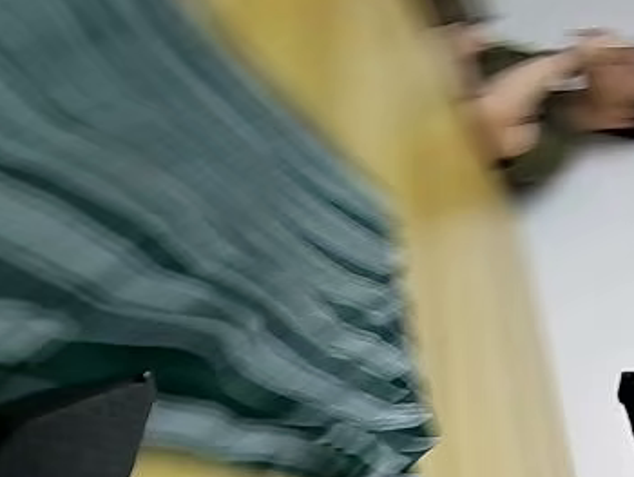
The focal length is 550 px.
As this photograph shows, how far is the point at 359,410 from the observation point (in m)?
0.27

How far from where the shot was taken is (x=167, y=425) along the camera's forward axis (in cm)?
18.0

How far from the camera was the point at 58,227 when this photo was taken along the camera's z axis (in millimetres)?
178

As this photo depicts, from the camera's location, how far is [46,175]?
7.19 inches

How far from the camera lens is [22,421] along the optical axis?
0.07 metres
